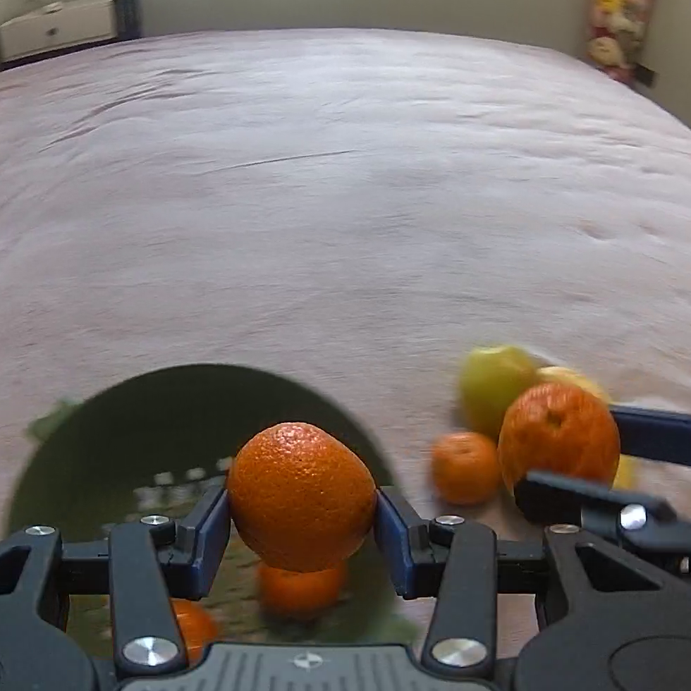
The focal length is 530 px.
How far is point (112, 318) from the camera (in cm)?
43.7
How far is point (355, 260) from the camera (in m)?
0.492
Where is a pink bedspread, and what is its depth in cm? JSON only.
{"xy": [304, 185], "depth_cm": 59.6}
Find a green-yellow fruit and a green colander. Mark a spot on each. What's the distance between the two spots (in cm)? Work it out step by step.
Green-yellow fruit: at (495, 386), depth ≈ 32.5 cm
Green colander: at (79, 467), depth ≈ 27.6 cm
Offset in the image plane ≈ 25.4 cm
Depth offset = 32.5 − 27.6 = 4.9 cm
Distance = √(offset in the image plane² + depth offset²) = √(25.4² + 4.9²) = 25.9 cm
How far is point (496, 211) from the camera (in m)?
0.559
